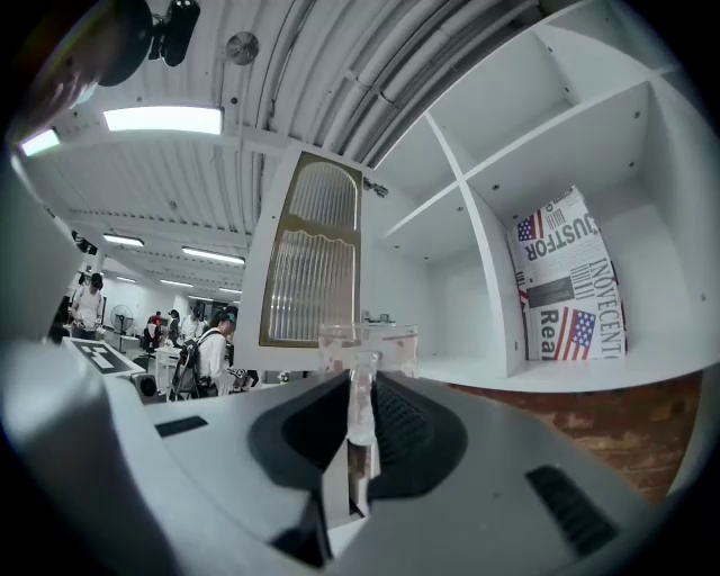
**Question:** Which one is closer to the lens, the spot at column 489, row 308 or the spot at column 352, row 378, in this image?
**Answer:** the spot at column 352, row 378

**Question:** Which one is closer to the lens, the handle @ column 360, row 395 or the spot at column 284, row 352, in this image?
**Answer:** the handle @ column 360, row 395

**Question:** Which one is closer to the lens, the spot at column 203, row 294 or the spot at column 438, row 173, in this image?
**Answer:** the spot at column 438, row 173

**Question:** Which one is closer to the lens, the spot at column 326, row 137 or the spot at column 380, row 413, in this image?
**Answer:** the spot at column 380, row 413

